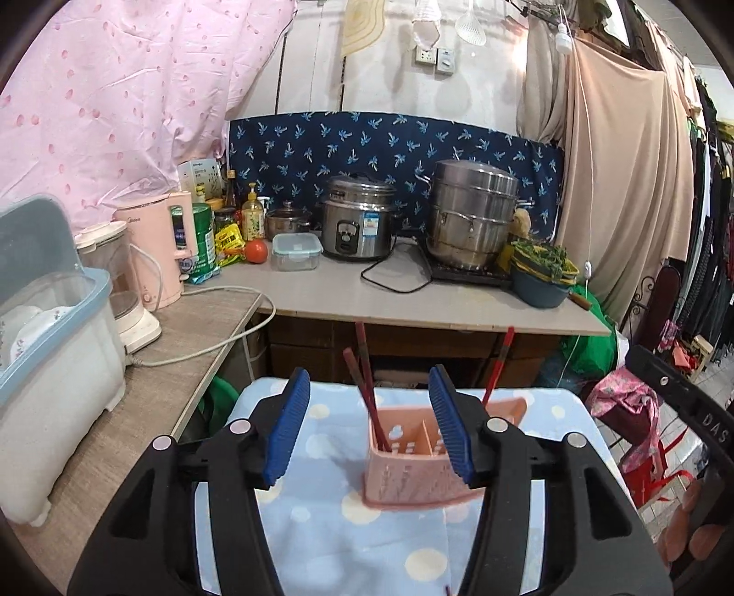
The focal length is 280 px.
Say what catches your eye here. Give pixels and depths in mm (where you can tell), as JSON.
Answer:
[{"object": "pink utensil basket", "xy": [408, 472], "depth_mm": 237}, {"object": "dotted cloth", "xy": [321, 541]}]

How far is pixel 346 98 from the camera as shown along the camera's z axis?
3.192 feet

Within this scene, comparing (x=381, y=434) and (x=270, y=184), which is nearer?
(x=381, y=434)

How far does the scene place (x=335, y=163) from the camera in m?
1.020

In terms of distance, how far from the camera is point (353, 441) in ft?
1.256

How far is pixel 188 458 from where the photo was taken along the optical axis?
62 mm

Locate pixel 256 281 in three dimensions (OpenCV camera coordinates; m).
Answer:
(-0.306, -0.043, 0.735)

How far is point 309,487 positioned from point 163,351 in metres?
0.339

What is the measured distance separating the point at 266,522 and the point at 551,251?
2.890 feet

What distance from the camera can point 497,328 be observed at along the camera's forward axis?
0.653 metres

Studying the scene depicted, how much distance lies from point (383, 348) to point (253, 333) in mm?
380

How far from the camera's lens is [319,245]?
2.793 ft

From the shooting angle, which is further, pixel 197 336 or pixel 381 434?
pixel 197 336

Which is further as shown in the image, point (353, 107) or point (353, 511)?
point (353, 107)

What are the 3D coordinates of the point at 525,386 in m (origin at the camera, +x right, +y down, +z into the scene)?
(0.626, 0.354, 0.952)

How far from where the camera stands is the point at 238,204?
0.929 m

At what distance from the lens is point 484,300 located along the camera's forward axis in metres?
0.769

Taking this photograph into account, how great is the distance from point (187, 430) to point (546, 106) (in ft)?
5.446
